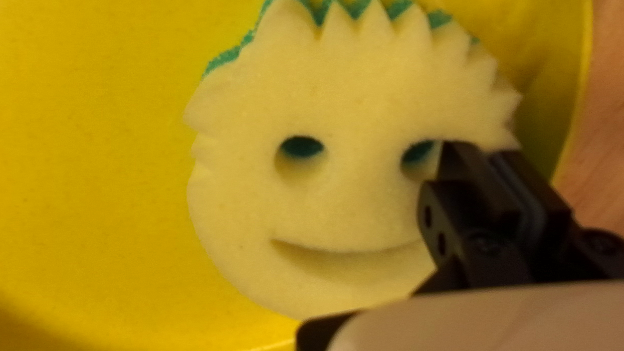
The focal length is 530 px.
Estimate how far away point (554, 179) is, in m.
0.17
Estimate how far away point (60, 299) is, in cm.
22.2
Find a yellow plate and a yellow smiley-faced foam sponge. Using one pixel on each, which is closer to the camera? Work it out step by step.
Yellow plate: at (2, 45), depth ≈ 17.2 cm
Yellow smiley-faced foam sponge: at (330, 103), depth ≈ 14.2 cm
Compare the depths: 14.2 < 17.2
Closer to the camera: yellow smiley-faced foam sponge
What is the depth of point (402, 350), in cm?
7.1
